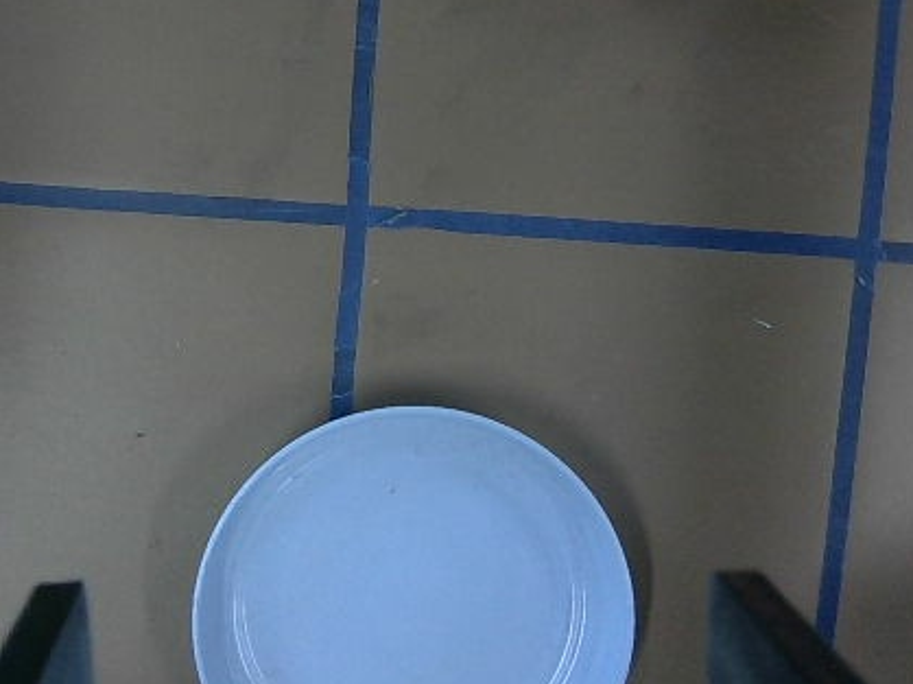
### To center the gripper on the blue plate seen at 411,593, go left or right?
right

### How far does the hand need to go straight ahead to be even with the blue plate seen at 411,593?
31.2cm

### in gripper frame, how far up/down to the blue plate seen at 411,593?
down by 14.6cm

